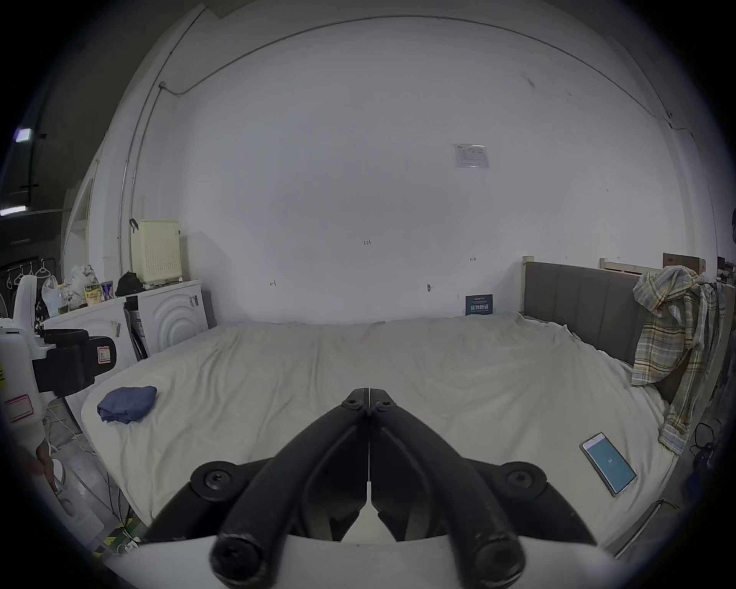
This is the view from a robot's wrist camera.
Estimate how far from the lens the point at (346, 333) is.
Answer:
105.3 cm.
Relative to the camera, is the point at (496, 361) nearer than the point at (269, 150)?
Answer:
Yes.
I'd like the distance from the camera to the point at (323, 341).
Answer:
96.6 cm.
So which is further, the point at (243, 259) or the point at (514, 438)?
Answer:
The point at (243, 259).
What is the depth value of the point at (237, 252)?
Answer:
134.8 cm.
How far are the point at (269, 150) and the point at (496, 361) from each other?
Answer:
173.7 cm.
